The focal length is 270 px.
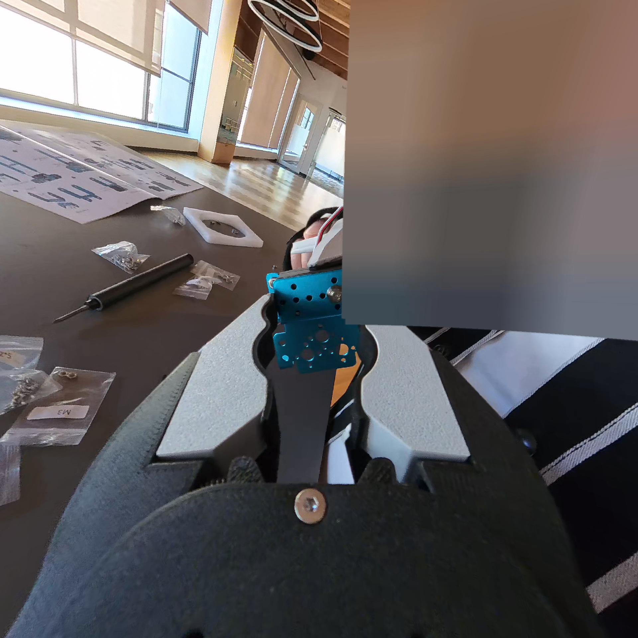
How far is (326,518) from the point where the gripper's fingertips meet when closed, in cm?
11.6

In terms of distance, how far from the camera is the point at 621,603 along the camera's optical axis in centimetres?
13.7

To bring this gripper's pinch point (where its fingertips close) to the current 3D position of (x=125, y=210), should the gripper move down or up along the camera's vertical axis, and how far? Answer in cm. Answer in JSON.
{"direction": "up", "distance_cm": 16.3}

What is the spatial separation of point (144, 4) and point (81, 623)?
583.5cm

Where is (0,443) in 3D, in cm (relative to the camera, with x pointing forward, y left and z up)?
(15.9, 18.9, -7.3)

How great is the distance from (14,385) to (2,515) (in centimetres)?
8.2

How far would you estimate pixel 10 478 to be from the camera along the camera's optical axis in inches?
5.85

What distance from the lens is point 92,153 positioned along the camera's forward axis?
569 mm

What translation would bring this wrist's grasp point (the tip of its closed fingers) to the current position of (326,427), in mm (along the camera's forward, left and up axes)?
(114, -8, -123)

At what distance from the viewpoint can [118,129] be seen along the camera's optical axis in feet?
11.986

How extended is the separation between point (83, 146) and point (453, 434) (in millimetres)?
851

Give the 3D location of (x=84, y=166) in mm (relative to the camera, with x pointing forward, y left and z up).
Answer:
(476, 416, 271)

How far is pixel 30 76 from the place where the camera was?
2.842m

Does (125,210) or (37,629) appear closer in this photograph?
(37,629)

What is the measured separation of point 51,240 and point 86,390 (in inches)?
8.99

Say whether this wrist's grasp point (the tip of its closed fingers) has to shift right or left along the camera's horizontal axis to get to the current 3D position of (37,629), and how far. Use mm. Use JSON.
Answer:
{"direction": "left", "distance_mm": 42}

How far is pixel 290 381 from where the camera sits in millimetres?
295

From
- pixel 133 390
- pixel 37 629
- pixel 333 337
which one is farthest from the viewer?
pixel 133 390

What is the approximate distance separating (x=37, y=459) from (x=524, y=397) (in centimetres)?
30.3

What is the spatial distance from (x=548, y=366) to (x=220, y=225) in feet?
1.865

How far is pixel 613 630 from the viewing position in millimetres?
136

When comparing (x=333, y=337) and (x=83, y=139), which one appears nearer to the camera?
(x=333, y=337)

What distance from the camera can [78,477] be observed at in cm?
16.2

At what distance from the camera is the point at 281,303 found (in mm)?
142

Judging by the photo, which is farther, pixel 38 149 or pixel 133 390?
pixel 38 149

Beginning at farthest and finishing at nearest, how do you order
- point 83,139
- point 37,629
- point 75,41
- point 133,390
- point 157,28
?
point 157,28 → point 75,41 → point 83,139 → point 133,390 → point 37,629

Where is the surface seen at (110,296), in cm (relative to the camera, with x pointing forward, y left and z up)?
(26.7, 20.8, 2.2)
